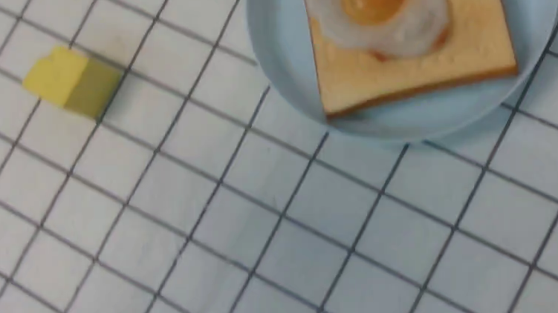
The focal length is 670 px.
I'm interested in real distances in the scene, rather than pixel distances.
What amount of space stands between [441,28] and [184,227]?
0.20 m

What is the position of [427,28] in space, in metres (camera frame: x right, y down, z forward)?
(0.085, -0.074, 0.380)

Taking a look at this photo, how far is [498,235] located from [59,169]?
0.29m

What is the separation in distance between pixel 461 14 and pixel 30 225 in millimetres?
310

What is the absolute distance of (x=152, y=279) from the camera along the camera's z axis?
437mm

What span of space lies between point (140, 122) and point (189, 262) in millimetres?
100

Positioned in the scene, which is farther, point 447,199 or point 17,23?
point 17,23

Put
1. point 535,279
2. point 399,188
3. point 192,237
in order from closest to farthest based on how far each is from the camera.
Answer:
1. point 535,279
2. point 399,188
3. point 192,237

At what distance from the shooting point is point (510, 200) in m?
0.37

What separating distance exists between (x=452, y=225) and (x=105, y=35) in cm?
26.9

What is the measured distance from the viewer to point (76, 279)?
45.5cm

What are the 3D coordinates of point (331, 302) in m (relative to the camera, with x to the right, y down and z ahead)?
(0.031, 0.087, 0.398)

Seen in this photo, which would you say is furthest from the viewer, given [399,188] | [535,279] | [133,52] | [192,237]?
[133,52]

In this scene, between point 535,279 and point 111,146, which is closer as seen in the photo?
point 535,279

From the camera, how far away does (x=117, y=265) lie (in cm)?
44.7

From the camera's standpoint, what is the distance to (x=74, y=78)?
44.0cm

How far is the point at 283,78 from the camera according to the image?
0.42 metres

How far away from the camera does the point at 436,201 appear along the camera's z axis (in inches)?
15.26

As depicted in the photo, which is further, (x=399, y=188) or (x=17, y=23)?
(x=17, y=23)

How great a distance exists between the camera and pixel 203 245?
43.0 centimetres

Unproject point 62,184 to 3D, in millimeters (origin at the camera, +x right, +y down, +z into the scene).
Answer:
(-142, 18, 471)

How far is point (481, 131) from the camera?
1.266ft
